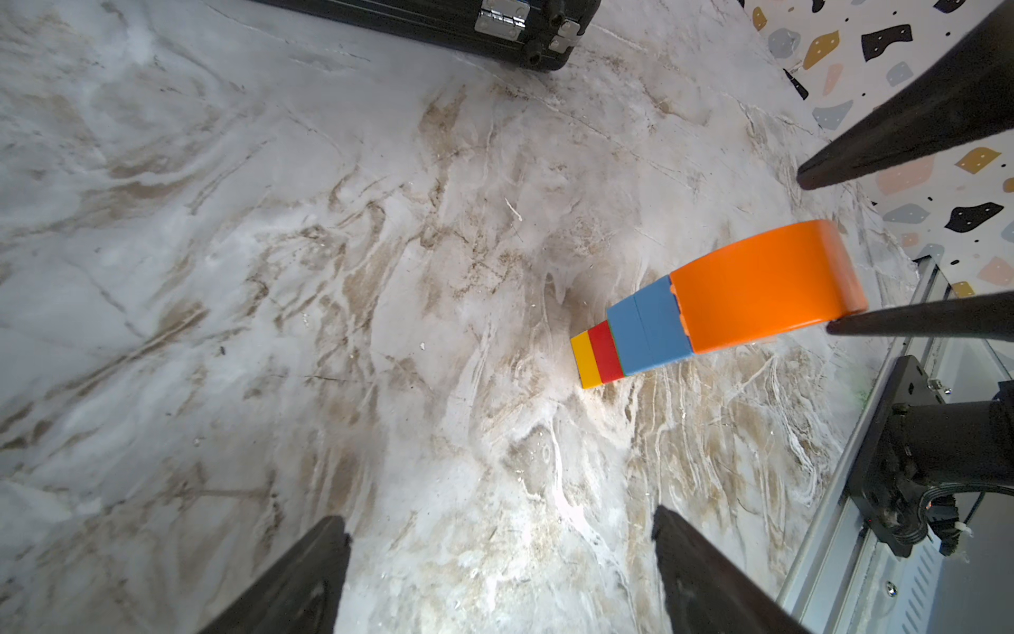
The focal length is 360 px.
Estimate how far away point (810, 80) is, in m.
0.50
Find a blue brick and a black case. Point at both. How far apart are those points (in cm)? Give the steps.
Blue brick: at (667, 339), depth ≈ 14.6 cm
Black case: at (466, 25), depth ≈ 23.9 cm
Gap in the image plane ≈ 21.5 cm
Depth gap = 23.9 - 14.6 = 9.3 cm
Total distance = sqrt(gap in the image plane^2 + depth gap^2) = sqrt(21.5^2 + 9.3^2) = 23.4 cm
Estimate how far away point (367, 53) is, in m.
0.23
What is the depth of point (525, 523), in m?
0.19
